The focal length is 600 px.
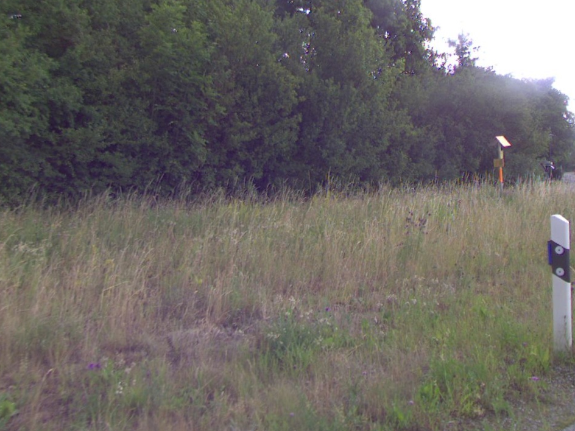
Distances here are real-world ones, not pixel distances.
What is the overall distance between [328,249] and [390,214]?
2.92 meters

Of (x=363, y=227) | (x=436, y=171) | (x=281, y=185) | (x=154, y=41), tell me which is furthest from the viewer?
(x=436, y=171)

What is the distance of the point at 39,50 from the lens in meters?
12.8

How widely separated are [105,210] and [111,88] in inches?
121

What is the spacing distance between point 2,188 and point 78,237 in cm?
488

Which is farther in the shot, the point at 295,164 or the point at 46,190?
the point at 295,164

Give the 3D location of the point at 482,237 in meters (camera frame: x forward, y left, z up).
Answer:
(9.33, -2.99, -0.32)

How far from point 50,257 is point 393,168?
1265cm

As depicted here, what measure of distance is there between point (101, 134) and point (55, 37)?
7.59 feet

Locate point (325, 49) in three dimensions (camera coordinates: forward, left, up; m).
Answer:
(16.06, -1.04, 4.34)

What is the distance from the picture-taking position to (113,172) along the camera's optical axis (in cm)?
1354

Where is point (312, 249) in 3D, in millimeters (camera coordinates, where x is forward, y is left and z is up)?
(8466, -354, -449)

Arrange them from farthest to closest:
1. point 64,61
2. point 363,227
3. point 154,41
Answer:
1. point 154,41
2. point 64,61
3. point 363,227

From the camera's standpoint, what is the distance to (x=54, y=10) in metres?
12.4

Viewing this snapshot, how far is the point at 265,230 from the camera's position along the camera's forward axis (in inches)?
338

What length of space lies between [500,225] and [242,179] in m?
6.86

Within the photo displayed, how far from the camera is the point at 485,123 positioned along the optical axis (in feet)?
67.5

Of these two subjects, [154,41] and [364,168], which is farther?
[364,168]

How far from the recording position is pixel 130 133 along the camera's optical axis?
1350 cm

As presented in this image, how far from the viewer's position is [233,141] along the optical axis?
573 inches

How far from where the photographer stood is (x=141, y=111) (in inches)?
537

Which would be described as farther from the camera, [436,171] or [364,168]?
[436,171]

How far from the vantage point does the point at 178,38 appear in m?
14.3
